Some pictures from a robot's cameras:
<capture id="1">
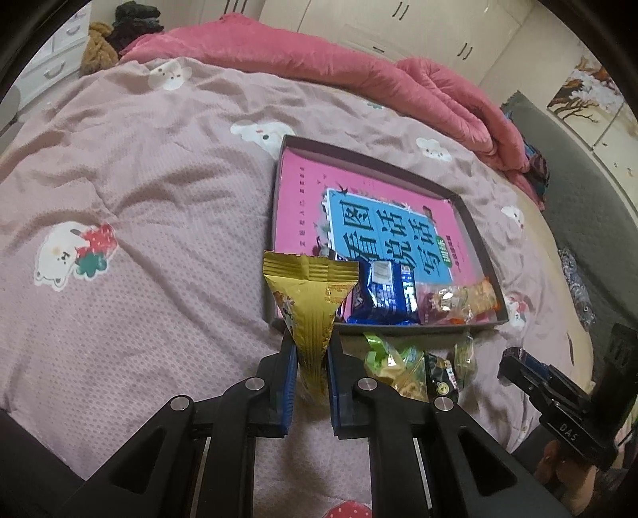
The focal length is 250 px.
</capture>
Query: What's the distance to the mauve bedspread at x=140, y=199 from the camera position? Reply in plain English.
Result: It's 0.186 m away.
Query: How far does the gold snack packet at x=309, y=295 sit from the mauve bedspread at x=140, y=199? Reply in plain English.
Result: Just about 0.201 m.
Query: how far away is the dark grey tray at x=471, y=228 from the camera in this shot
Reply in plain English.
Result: About 0.326 m.
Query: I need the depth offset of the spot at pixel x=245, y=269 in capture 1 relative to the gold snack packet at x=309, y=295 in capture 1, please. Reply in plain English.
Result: The spot at pixel x=245, y=269 in capture 1 sits 0.088 m further back.
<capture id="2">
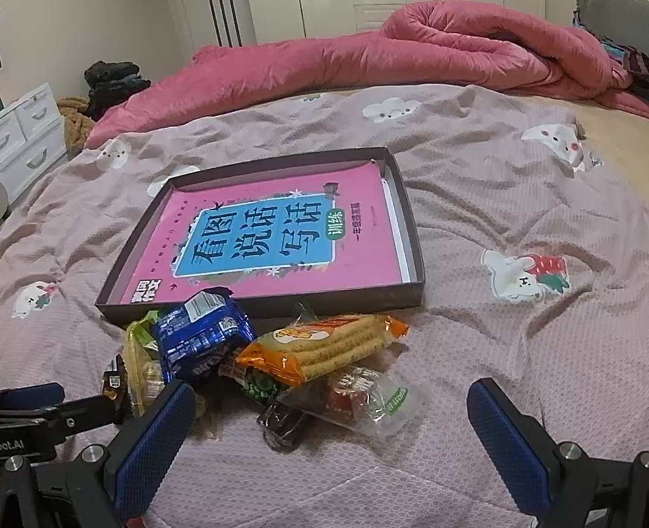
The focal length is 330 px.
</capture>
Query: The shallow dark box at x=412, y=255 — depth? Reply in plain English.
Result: Estimated at 0.273 m.
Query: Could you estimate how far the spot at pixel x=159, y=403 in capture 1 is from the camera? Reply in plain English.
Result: Roughly 0.124 m.
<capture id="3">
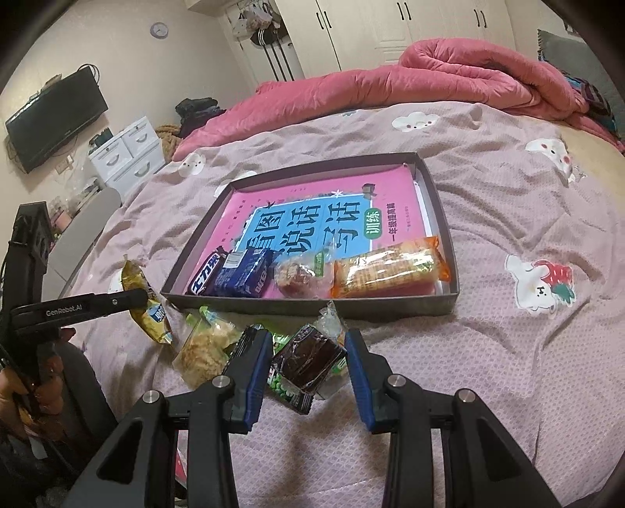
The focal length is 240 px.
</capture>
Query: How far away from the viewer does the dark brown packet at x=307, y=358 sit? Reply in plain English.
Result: Looks like 0.105 m.
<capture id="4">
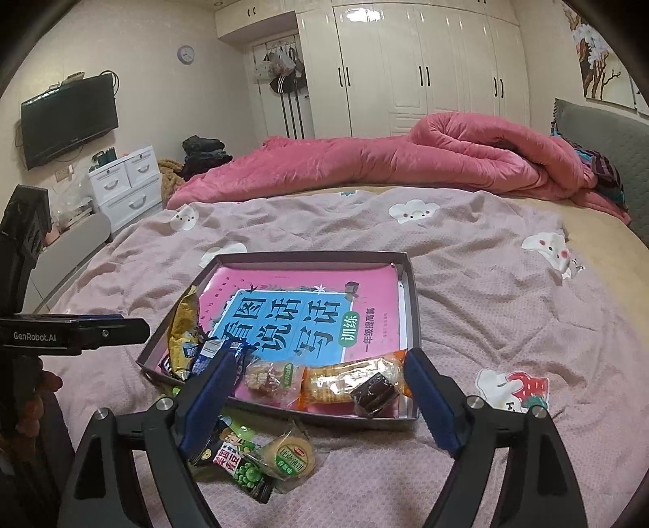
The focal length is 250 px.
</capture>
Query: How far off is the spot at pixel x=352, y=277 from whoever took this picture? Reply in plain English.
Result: It's roughly 0.338 m from the lens.
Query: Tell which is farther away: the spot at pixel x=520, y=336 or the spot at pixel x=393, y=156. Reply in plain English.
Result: The spot at pixel x=393, y=156 lies farther out.
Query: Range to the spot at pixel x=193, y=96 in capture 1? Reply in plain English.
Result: 0.283 m from the camera.
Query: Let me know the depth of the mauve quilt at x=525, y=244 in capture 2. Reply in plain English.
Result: Close to 0.284 m.
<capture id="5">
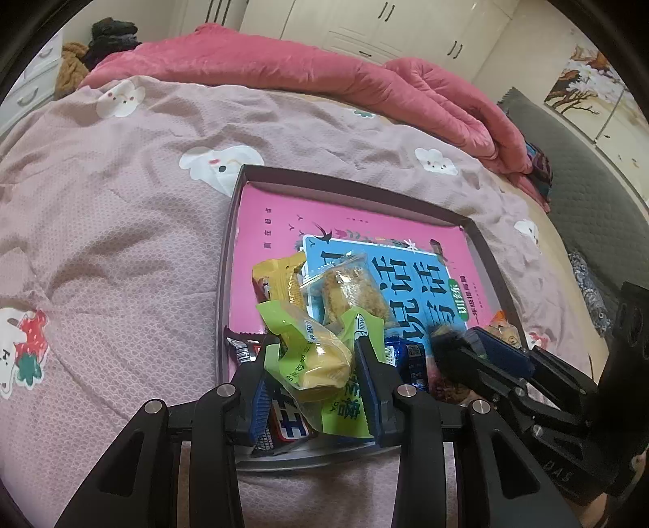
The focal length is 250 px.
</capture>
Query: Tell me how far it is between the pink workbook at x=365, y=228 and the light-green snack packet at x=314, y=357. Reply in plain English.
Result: It's about 0.171 m.
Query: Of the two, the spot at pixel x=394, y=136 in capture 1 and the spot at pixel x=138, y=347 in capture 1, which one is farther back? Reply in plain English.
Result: The spot at pixel x=394, y=136 in capture 1, it's more distant.
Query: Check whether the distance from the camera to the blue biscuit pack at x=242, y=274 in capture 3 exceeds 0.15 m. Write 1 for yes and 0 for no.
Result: 1
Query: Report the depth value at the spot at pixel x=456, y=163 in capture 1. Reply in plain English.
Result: 0.452 m from the camera.
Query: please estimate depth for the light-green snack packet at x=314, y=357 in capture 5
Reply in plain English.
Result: It's 0.108 m away.
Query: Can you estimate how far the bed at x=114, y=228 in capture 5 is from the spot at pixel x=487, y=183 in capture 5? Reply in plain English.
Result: ~0.680 m
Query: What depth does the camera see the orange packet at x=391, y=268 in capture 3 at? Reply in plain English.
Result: Maybe 0.180 m.
